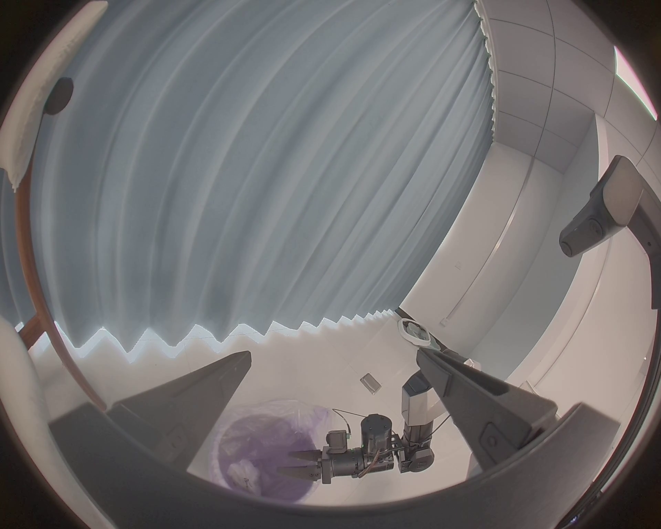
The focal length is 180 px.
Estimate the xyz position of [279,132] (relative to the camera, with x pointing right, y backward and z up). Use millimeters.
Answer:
(-151, -440, 387)

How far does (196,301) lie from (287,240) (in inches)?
16.39

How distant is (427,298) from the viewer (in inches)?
80.05

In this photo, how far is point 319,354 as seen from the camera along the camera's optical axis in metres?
0.94

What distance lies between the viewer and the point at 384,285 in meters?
1.45

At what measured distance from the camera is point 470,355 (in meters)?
1.59

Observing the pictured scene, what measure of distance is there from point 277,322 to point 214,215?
666 mm

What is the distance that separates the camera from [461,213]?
1.88m

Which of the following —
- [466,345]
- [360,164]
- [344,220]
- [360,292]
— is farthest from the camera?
[466,345]

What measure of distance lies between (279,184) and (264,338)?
73.2cm

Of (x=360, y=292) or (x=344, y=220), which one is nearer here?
(x=344, y=220)

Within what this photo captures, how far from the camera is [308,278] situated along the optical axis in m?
0.87

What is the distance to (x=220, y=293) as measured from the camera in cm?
58.8

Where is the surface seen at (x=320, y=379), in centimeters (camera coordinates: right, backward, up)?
(-5.2, -78.3, -56.1)

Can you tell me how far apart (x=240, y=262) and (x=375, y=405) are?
927 mm

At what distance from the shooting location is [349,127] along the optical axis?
1.833 ft

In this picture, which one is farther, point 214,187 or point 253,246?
point 253,246

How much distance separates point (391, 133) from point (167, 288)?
3.269 ft

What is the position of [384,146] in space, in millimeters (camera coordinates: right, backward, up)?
(223, -652, 498)

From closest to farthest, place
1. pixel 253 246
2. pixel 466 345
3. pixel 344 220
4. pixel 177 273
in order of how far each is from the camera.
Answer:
1. pixel 177 273
2. pixel 253 246
3. pixel 344 220
4. pixel 466 345

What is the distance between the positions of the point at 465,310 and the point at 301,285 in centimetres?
197.7

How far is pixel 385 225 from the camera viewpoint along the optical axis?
991 millimetres

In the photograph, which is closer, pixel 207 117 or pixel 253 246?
pixel 207 117
